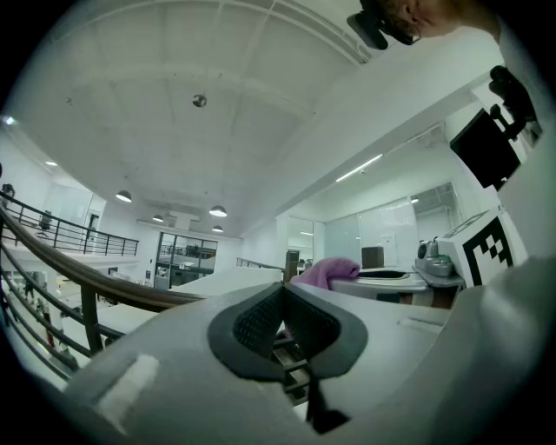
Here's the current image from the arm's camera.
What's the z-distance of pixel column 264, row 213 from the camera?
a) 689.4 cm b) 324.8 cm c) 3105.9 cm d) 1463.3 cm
b

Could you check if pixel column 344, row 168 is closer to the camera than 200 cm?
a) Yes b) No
a

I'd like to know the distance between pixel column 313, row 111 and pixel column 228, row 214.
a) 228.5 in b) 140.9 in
a

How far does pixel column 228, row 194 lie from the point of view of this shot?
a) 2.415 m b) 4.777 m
b

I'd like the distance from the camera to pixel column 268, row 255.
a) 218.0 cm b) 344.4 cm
b

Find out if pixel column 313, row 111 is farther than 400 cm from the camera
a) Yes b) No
b

